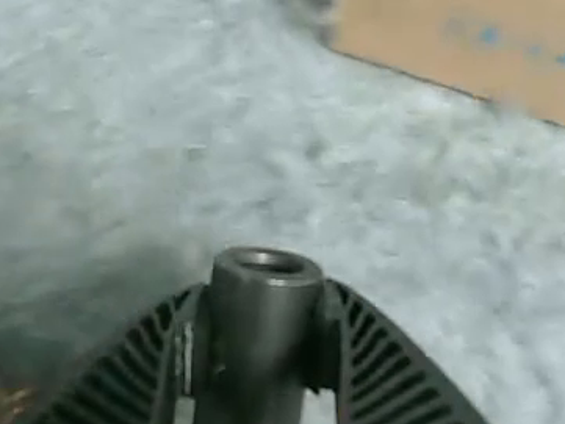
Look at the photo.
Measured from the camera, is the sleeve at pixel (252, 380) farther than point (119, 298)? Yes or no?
no
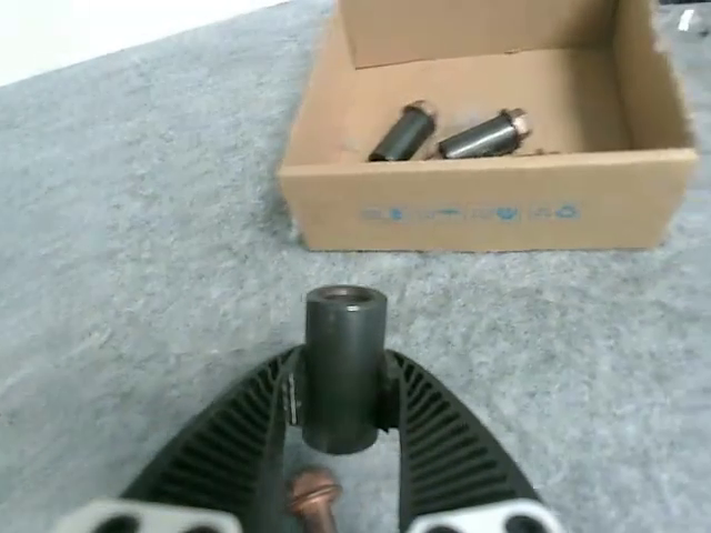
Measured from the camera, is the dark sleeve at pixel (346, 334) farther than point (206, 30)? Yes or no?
no
